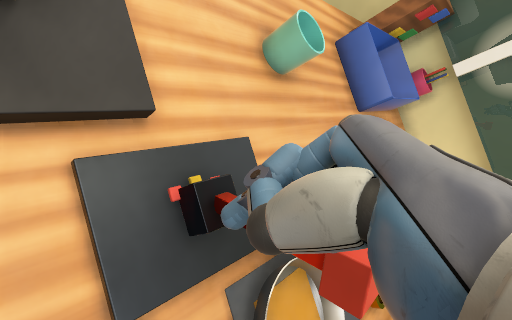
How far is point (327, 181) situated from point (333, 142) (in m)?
0.030

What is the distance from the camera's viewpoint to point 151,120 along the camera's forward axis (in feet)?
1.117

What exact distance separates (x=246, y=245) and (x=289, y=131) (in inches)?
9.71

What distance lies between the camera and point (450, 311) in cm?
5.1

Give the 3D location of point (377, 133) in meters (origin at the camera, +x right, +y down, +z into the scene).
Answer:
(0.040, -0.009, 0.093)

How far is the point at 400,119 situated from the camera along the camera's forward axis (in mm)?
1081

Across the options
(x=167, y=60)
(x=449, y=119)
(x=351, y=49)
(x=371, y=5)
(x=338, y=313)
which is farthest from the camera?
(x=371, y=5)

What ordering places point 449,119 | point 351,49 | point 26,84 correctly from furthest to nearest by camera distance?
point 449,119 → point 351,49 → point 26,84

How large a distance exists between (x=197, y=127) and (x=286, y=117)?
0.700 feet

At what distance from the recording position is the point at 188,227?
12.49 inches

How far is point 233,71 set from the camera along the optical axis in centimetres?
47.1

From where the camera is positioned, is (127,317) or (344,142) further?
(127,317)

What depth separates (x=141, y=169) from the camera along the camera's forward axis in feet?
0.994

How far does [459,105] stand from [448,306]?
1150mm

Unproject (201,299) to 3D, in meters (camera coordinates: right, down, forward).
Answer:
(-0.063, 0.160, 0.324)

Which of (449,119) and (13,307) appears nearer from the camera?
(13,307)

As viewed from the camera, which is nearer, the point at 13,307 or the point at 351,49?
the point at 13,307

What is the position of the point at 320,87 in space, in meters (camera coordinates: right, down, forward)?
(0.156, -0.175, 0.680)

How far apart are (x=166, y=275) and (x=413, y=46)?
1131 mm

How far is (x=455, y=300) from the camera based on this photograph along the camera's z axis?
5.0 cm

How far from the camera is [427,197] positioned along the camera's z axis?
2.47 inches

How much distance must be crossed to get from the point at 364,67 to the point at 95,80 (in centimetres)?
69.1

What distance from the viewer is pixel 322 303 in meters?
0.460
